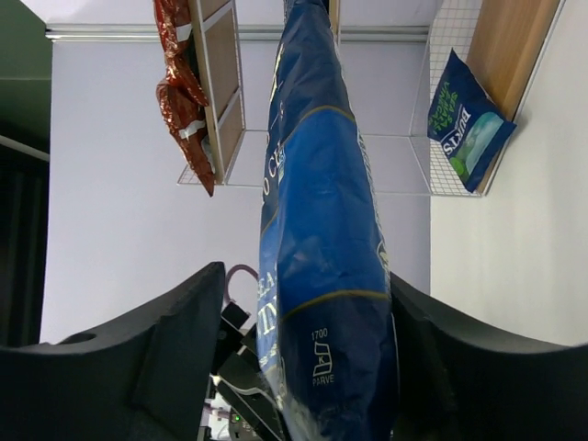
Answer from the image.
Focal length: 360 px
**The bag at pixel (326, 230) or the point at (299, 45), farther from camera? Reply in plain English.**
Between the bag at pixel (326, 230) and the point at (299, 45), the more distant from the lens is the point at (299, 45).

**For this image, determine the depth of the point at (261, 176). Reply in plain English.**
The scene depth at the point at (261, 176) is 85.3 cm.

**What's the distance between the point at (11, 166) and the point at (412, 221)? Reply in plain English.**
Going straight from the point at (11, 166) to the point at (412, 221) covers 252.3 cm.

**Where along the depth axis is the point at (394, 28), counting from the camera? Reply in plain English.**
The distance between the camera and the point at (394, 28) comes out to 86.4 cm.

**Is it the point at (412, 221) or the point at (11, 166) that's farther from the camera? Reply in plain English.**
Checking the point at (412, 221) against the point at (11, 166), the farther from the camera turns out to be the point at (11, 166).

**Tell me: the point at (521, 51) or the point at (5, 313), which is nearer the camera? Reply in plain English.**
Of the point at (521, 51) and the point at (5, 313), the one in front from the camera's view is the point at (521, 51).

